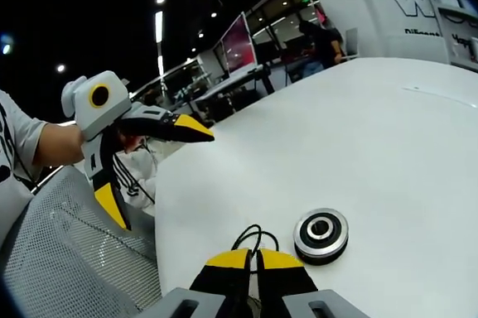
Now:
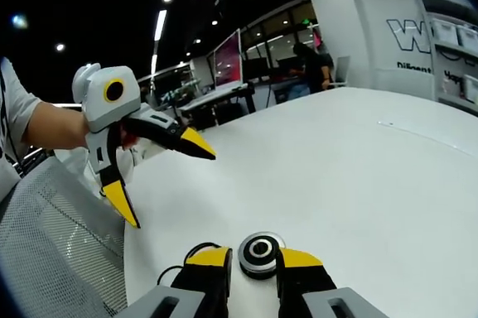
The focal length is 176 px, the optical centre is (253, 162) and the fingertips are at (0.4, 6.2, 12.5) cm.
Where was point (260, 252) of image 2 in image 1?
[320, 233]
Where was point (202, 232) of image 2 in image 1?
[241, 221]
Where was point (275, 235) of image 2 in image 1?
[334, 212]
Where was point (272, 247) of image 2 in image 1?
[334, 225]
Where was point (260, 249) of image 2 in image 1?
[319, 229]
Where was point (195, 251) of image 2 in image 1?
[240, 241]
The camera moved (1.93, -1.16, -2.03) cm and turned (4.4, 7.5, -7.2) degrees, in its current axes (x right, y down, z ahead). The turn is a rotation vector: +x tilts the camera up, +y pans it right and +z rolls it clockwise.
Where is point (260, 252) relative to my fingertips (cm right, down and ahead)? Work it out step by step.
In image 1: (320, 233)
Lens distortion: too large to triangulate
Estimated depth: about 13.4 cm
Right of the camera: about 0.6 cm
Down from the camera: about 7.6 cm
Offset = (right, down, depth) - fingertips = (0.6, 7.6, 13.4) - (0.4, 6.2, 12.5) = (0.2, 1.4, 0.9) cm
Would closing now pinch that exact spot? maybe
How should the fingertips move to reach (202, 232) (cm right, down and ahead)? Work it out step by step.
In image 1: (241, 221)
Lens distortion: too large to triangulate
Estimated depth: about 19.2 cm
Right of the camera: about -6.1 cm
Down from the camera: about 8.3 cm
Offset = (right, down, depth) - fingertips = (-6.1, 8.3, 19.2) - (0.4, 6.2, 12.5) = (-6.5, 2.1, 6.7) cm
Would closing now pinch that exact spot? no
